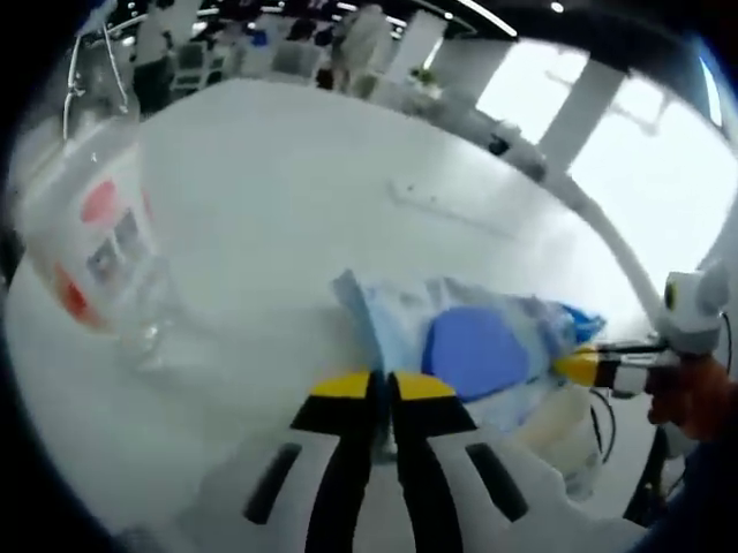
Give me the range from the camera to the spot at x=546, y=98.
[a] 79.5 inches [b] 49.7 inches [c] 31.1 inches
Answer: a
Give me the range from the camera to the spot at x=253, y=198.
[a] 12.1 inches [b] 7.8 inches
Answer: b
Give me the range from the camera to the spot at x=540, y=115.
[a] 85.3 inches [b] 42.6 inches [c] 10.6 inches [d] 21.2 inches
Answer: a
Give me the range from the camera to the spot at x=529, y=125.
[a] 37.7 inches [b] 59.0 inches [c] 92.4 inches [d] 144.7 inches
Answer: c
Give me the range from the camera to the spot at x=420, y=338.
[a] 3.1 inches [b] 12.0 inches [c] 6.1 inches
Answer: c
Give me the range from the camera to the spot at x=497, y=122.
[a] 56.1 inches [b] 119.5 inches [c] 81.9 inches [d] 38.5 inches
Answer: c
